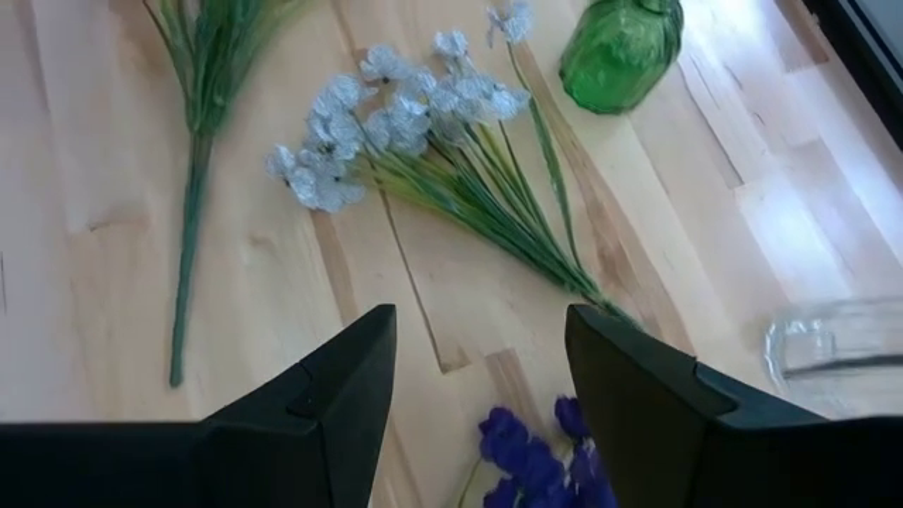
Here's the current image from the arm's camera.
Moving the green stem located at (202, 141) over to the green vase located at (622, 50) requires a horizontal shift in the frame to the right.
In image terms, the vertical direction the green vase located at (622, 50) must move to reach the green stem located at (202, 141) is down.
